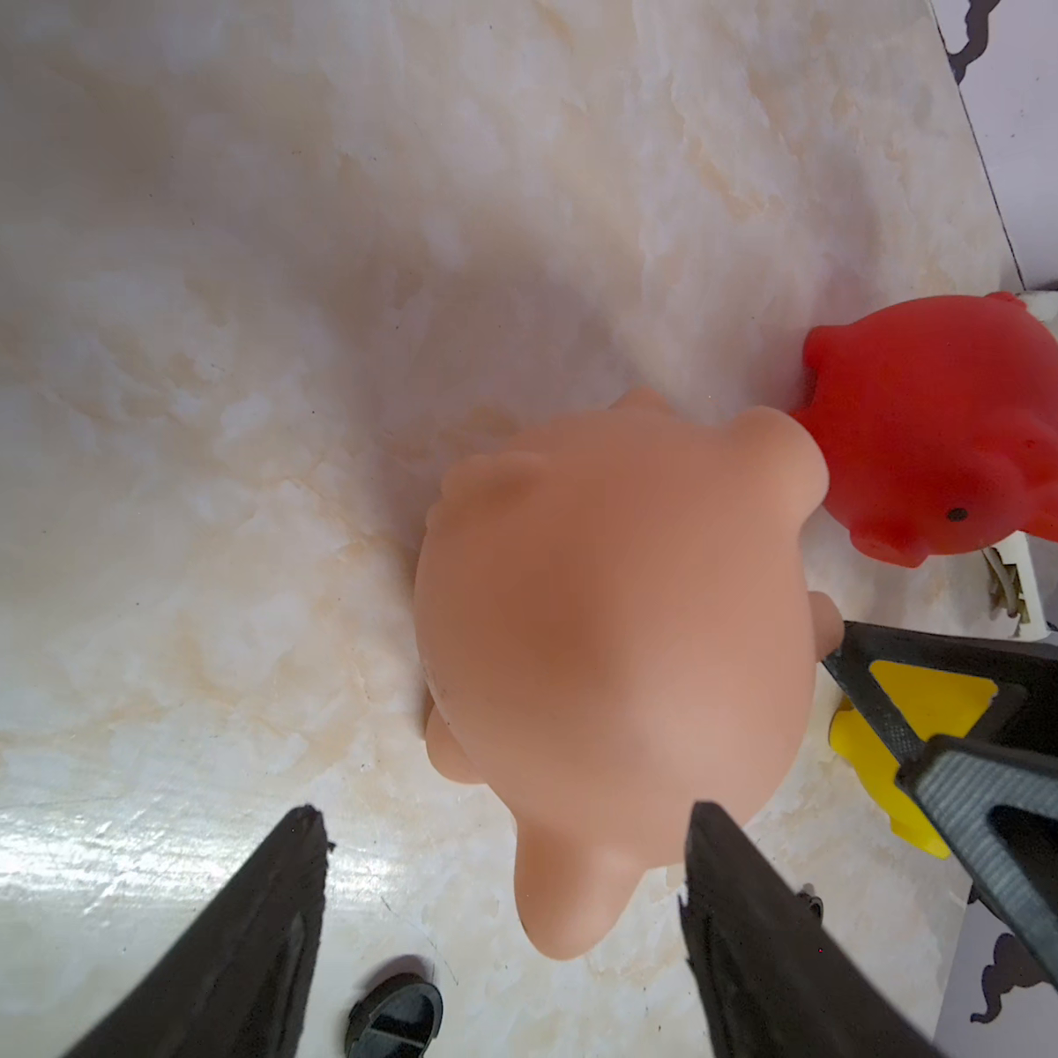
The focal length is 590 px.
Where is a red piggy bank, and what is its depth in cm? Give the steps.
Position in the image: (928, 431)
Edges: (920, 299), (952, 555)
Apparent span = sqrt((952 - 920)^2 + (555 - 299)^2) = 258 px
True span: about 11.0 cm
Depth = focal length * true span / apparent span = 590 * 11.0 / 258 = 25.2 cm
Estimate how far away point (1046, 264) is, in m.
0.54
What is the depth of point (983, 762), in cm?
12.9
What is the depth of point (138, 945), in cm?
15.6
